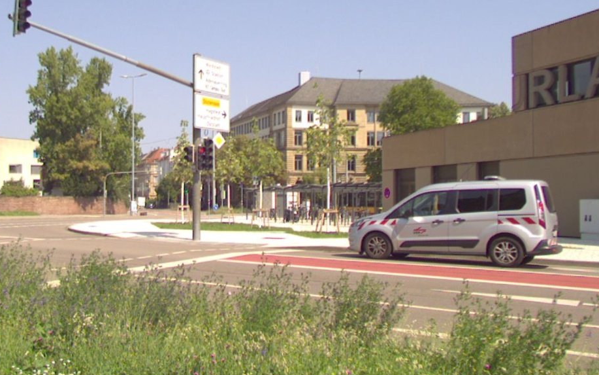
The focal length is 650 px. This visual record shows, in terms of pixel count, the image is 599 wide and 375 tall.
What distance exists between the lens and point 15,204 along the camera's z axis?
236 feet

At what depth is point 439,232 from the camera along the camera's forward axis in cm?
1511

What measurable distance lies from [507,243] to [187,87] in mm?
11403

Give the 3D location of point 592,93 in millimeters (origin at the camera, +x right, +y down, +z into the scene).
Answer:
(9512, -3065, 24479)

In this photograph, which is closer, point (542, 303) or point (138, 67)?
point (542, 303)

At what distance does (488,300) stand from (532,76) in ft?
61.0

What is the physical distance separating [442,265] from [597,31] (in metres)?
13.6

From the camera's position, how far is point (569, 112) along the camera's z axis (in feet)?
82.7

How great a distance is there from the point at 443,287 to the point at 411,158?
22.8 meters

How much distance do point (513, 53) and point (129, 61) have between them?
1575 centimetres

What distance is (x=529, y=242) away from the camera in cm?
1440

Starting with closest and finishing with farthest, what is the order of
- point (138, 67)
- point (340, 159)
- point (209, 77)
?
point (138, 67), point (209, 77), point (340, 159)

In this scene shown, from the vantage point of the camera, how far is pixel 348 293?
1024cm

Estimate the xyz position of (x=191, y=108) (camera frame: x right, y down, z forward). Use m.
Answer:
(-3.51, -2.47, 20.93)

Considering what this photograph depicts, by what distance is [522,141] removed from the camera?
2713cm

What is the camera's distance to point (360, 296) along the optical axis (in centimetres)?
1000

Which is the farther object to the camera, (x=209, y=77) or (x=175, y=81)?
(x=209, y=77)

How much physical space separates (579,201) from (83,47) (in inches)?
668

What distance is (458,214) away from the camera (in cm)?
1496

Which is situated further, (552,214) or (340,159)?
(340,159)

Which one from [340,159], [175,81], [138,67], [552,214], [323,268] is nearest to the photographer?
[323,268]

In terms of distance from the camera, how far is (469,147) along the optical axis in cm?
2975

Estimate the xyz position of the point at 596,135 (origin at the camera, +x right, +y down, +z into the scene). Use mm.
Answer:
(9548, -1685, 24242)
